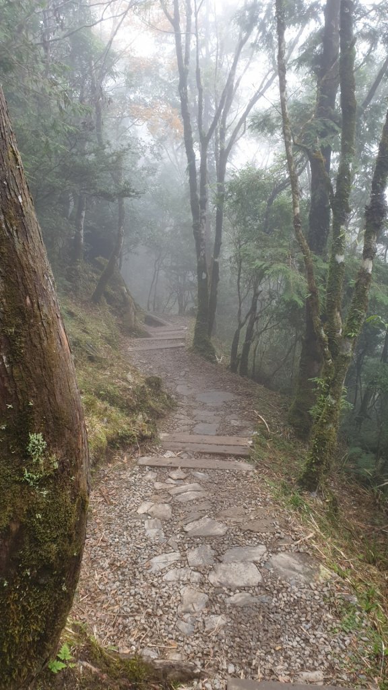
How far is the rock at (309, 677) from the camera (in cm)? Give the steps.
Edge pixels: (298, 677), (323, 678)
Physical span ≈ 13.8 cm
Span in pixels = √((323 − 298)² + (678 − 677)²) = 25 px
Focal length ≈ 370 px
Distance from the camera = focal length × physical span / span in pixels = 370 × 13.8 / 25 = 204.2 cm
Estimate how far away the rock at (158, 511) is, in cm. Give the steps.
Edge pixels: (148, 512), (171, 512)
Physical span ≈ 22.3 cm
Span in pixels = 171 − 148 = 23 px
Distance from the camera = focal length × physical span / span in pixels = 370 × 22.3 / 23 = 358.7 cm
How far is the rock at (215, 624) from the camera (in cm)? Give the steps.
Edge pixels: (204, 623), (226, 623)
Physical span ≈ 13.9 cm
Span in pixels = 226 − 204 = 22 px
Distance from the camera = focal length × physical span / span in pixels = 370 × 13.9 / 22 = 233.8 cm
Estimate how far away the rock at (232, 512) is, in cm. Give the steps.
Edge pixels: (219, 514), (245, 510)
Physical span ≈ 25.7 cm
Span in pixels = √((245 − 219)² + (514 − 510)²) = 26 px
Distance from the camera = focal length × physical span / span in pixels = 370 × 25.7 / 26 = 365.7 cm
